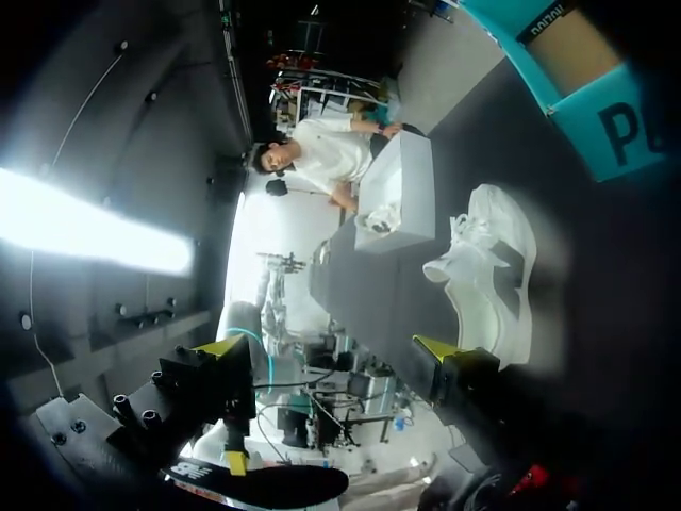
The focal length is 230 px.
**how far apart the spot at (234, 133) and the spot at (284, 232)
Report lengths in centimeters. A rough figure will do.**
roughly 245 centimeters

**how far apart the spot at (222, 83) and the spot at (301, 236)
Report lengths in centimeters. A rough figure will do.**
roughly 345 centimeters

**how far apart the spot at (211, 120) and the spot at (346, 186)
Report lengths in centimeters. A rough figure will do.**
roughly 339 centimeters

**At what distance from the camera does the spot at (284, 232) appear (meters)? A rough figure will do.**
roughly 4.68 meters

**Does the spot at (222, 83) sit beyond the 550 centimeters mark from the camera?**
nope

